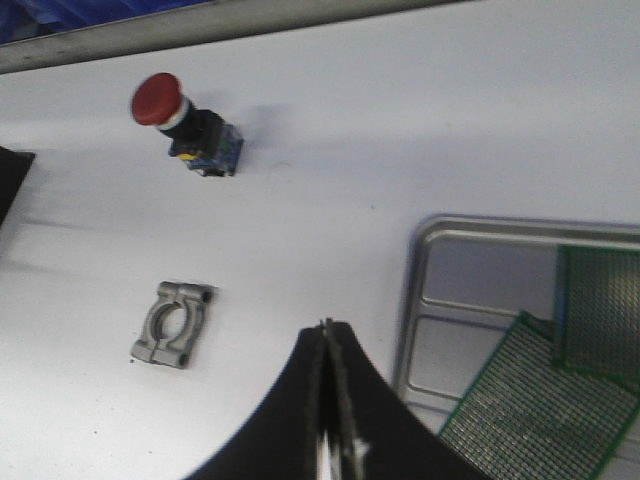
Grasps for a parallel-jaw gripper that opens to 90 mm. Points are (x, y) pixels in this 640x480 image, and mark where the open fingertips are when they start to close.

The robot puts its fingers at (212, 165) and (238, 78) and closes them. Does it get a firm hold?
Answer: No

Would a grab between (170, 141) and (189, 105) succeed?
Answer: No

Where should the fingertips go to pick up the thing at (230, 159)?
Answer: [[151, 157], [213, 91]]

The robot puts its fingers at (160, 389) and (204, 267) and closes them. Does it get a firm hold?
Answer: Yes

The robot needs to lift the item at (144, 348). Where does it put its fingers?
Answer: [[141, 316], [212, 333]]

